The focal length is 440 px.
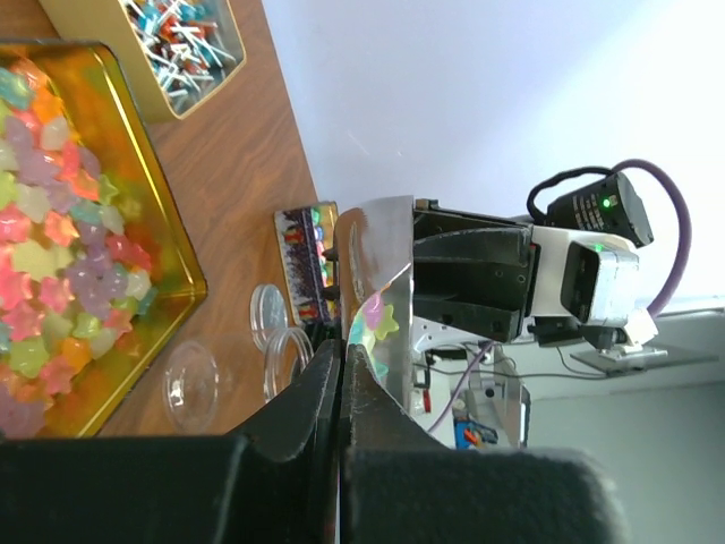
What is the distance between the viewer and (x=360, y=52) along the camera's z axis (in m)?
0.766

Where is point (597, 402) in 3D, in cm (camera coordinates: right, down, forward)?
(133.3, 74.5, 256.3)

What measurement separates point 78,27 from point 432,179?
2.244 feet

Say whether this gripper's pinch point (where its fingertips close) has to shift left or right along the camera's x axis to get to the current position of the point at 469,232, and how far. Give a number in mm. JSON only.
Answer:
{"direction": "right", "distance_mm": 70}

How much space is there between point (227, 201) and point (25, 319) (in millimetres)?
281

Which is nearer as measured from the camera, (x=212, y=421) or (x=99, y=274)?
(x=99, y=274)

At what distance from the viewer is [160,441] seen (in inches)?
1.30

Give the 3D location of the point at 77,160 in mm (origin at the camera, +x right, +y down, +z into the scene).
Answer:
(-179, -70, 267)

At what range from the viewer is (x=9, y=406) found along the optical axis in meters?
0.207

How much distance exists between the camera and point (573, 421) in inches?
99.49

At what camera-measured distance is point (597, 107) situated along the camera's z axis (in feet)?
2.569

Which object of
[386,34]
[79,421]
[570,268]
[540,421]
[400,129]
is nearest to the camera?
[79,421]

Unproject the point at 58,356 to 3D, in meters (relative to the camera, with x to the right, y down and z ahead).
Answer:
(-0.172, 0.045, 0.241)

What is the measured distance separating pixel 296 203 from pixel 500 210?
0.433 metres

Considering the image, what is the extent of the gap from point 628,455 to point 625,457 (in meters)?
0.019

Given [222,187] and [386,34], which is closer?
[222,187]

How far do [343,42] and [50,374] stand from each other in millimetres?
707

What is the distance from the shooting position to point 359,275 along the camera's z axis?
154 millimetres

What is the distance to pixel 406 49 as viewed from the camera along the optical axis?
0.758 meters

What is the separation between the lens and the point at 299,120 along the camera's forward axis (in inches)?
32.99

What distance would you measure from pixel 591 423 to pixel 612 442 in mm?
156

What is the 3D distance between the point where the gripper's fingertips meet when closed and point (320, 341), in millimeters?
529

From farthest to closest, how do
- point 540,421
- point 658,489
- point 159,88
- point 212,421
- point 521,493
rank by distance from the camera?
point 540,421, point 658,489, point 212,421, point 159,88, point 521,493

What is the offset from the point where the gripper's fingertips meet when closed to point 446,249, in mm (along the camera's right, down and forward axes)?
(56, -40, 127)

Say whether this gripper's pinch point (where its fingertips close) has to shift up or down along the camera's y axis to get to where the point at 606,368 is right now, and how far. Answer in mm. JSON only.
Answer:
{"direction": "down", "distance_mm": 161}

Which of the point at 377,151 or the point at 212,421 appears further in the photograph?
the point at 377,151

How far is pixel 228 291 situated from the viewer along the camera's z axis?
1.519ft
